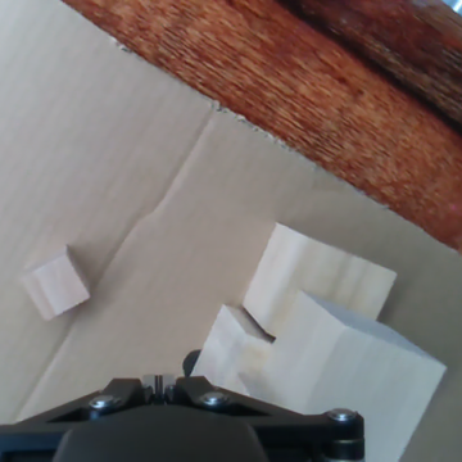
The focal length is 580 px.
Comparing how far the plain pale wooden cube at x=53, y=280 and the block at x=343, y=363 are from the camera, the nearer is the block.
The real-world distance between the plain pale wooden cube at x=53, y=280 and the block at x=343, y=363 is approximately 7 inches.
